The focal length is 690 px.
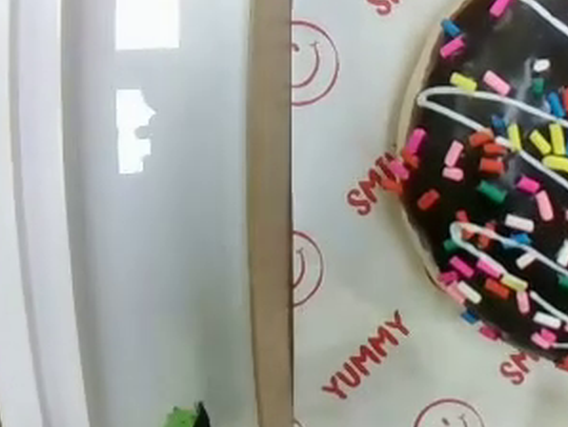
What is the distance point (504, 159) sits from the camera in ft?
0.410

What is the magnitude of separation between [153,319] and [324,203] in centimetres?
4.6

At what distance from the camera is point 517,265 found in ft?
0.420

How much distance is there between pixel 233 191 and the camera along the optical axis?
14.7 centimetres

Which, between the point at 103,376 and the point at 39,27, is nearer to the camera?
the point at 39,27

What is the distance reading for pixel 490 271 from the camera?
0.422 feet

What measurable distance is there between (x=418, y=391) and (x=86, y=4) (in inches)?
4.49

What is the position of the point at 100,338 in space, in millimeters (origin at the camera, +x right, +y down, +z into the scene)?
(-42, 28, 151)

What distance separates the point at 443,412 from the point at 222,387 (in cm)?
5.3

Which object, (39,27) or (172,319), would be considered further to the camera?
(172,319)

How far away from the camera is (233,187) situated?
14.7cm

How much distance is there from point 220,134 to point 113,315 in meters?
0.046

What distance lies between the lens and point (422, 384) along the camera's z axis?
0.158 m

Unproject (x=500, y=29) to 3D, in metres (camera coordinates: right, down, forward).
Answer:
(0.040, -0.035, 0.124)

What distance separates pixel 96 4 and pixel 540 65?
9.0 centimetres

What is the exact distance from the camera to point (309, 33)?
142 mm

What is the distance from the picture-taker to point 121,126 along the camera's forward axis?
14.3 centimetres

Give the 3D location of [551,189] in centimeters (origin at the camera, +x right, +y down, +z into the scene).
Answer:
(5.1, -0.5, 12.5)

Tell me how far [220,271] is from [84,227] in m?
0.031

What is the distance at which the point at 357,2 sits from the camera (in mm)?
142
